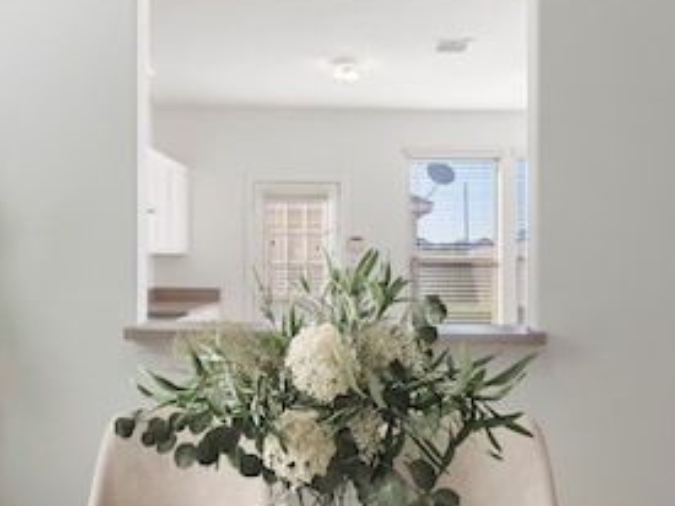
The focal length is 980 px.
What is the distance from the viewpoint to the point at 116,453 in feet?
7.69

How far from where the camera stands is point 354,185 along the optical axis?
8.41 m

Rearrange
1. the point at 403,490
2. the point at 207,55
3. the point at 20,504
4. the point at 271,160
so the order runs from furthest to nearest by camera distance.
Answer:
the point at 271,160, the point at 207,55, the point at 20,504, the point at 403,490

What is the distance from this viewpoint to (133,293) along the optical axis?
339cm

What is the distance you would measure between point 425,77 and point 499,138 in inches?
69.0

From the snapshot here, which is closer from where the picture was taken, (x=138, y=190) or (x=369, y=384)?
(x=369, y=384)

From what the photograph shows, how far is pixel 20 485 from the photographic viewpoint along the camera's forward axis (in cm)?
337

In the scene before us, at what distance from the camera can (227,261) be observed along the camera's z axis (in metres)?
8.34

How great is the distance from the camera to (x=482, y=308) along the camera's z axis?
8675 mm

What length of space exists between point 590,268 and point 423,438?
204cm

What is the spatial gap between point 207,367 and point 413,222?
23.0ft

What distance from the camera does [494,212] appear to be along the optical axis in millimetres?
8588

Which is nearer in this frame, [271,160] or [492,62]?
[492,62]

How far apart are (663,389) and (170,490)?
1861 mm

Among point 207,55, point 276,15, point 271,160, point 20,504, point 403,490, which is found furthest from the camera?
point 271,160

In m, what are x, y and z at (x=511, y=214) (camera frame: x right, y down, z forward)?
(1.52, -0.33, 8.53)

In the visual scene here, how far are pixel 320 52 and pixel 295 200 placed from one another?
98.8 inches

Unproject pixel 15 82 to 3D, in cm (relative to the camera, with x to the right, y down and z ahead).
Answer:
(-110, -58, 338)

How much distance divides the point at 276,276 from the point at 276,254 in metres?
0.20

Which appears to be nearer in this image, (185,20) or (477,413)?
(477,413)

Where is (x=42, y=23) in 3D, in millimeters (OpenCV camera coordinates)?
(-1009, -787, 3387)

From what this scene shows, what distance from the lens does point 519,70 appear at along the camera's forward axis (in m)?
6.59

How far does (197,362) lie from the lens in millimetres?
1560
